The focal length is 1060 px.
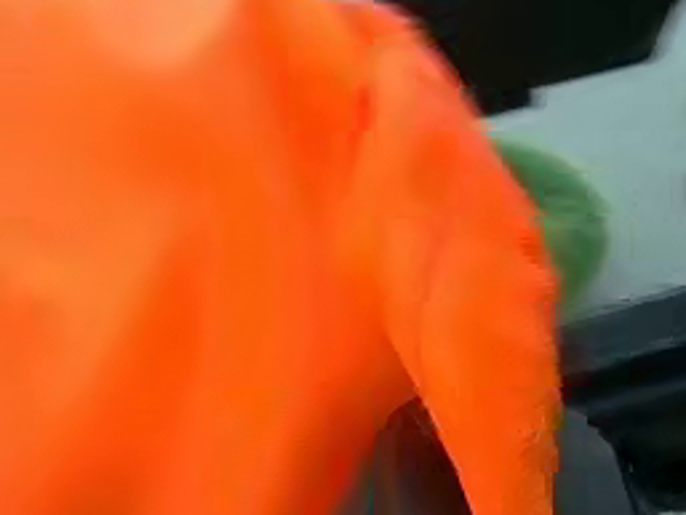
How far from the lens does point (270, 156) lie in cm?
11.2

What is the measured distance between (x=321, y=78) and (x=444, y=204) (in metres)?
0.031

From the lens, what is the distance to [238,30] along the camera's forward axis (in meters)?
0.121

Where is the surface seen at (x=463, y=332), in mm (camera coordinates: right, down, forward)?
(9, 6, 76)

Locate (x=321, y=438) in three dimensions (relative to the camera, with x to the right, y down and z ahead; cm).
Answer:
(-0.2, 1.7, 9.6)

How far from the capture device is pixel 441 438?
78 mm

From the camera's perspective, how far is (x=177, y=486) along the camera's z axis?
0.353 feet

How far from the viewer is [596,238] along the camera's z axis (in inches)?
8.98

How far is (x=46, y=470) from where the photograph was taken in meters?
0.111

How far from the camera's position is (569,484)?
7.2 cm

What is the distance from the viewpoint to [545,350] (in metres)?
0.076

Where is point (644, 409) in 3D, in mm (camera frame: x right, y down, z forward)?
(32, 16, 110)

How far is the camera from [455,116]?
9.7 cm

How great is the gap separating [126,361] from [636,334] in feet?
0.187
